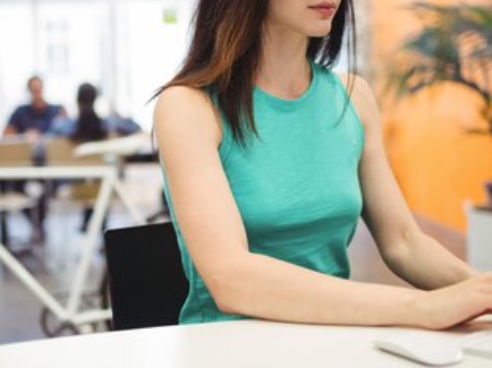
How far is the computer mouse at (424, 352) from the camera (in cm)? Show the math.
Opposite edges: (376, 348), (463, 355)
True size ≈ 9.1 cm
Size in the image = √((463 - 376)² + (355 - 348)²) = 87 px
Focal length ≈ 800 px
Depth = focal length · true size / size in the image = 800 · 9.1 / 87 = 83.7 cm
